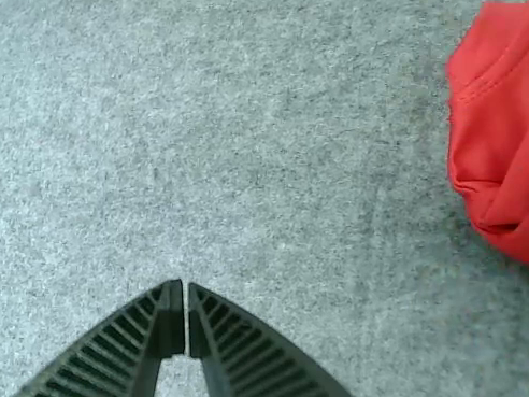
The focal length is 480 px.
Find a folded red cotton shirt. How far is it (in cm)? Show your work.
Location: (503, 155)
Opposite edges: (501, 2), (501, 251)
Size in pixels = 251 - 2 = 249 px
True size ≈ 10.5 cm
Depth = focal length · true size / size in pixels = 480 · 10.5 / 249 = 20.2 cm
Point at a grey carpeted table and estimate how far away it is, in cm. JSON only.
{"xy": [190, 112], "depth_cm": 31.1}
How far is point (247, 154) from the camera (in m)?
0.288
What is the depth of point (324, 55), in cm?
28.2
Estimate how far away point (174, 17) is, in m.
0.334
